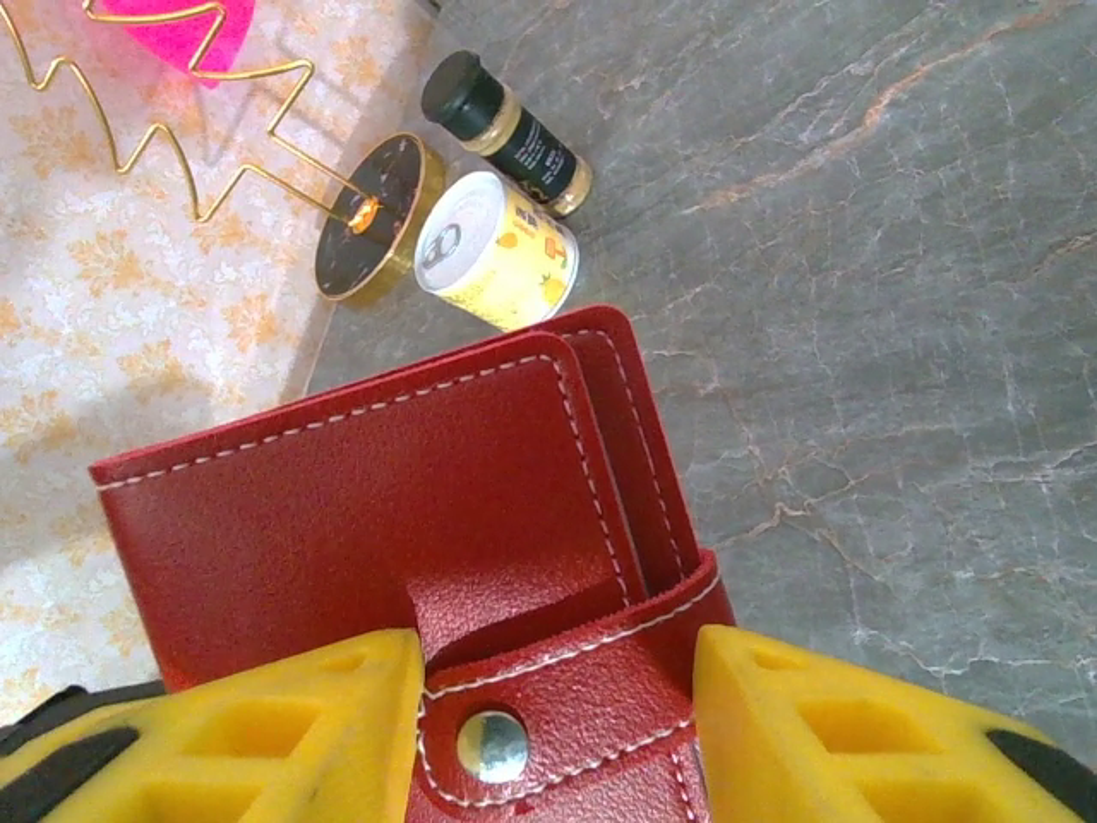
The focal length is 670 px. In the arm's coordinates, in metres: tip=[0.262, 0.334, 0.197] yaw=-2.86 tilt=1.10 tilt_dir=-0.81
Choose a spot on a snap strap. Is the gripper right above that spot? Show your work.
Snap strap: pixel (516, 688)
Spot straight below the gripper: (558, 657)
Gap right in the image: about -0.001 m
Gap up in the image: about -0.004 m
Image right, in the arm's axes = (cos(yaw), sin(yaw)) = (cos(-2.86), sin(-2.86)) = (-0.961, -0.278)
Image up, in the arm's axes = (-sin(yaw), cos(yaw)) = (0.278, -0.961)
Move = gap right * image right + gap up * image up = -0.001 * (-0.961, -0.278) + (-0.004) * (0.278, -0.961) = (0.000, 0.004) m
Target = tip + move = (0.262, 0.334) + (0.000, 0.004) = (0.262, 0.338) m
Distance to move = sqrt(0.000^2 + 0.004^2) = 0.004 m
Lined up (within 0.02 m)? 0.004 < 0.02, so yes
